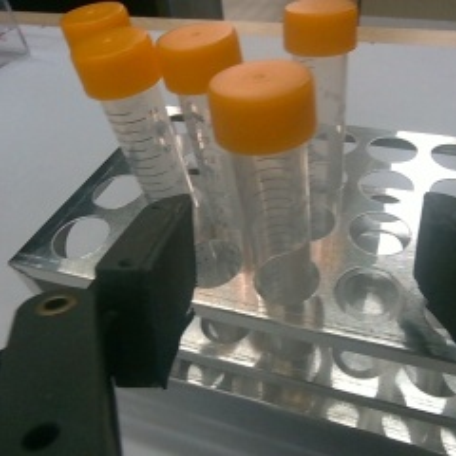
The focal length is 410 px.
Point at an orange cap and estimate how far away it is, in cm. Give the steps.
Pixel: (198, 48)
Edges: (161, 68), (239, 48)
Apparent size = √((239 - 161)² + (68 - 48)²) = 81 px
Real size ≈ 2.0 cm
Depth = focal length × real size / apparent size = 410 × 2.0 / 81 = 10.1 cm
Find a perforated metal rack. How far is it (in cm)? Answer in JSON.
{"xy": [247, 354], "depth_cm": 12.8}
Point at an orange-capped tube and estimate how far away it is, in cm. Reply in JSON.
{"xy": [261, 90], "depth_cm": 7.8}
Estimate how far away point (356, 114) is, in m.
0.319
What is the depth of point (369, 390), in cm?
12.1
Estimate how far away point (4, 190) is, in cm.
27.5
